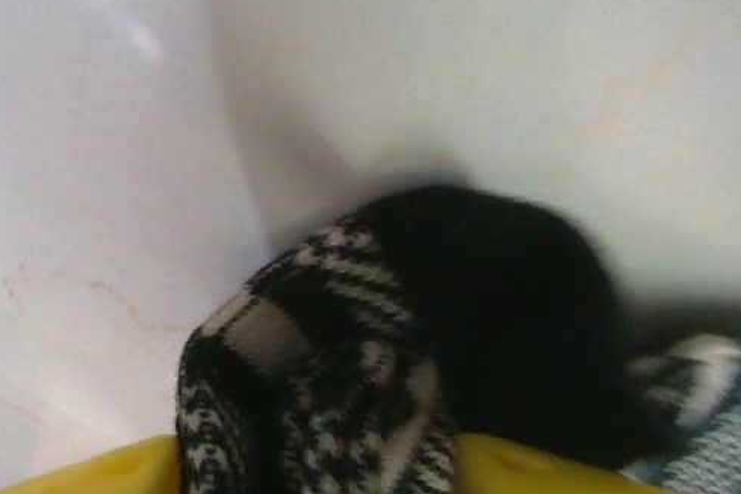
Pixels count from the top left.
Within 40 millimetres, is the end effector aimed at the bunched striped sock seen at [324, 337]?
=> Yes
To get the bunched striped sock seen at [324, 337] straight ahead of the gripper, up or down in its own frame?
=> Up
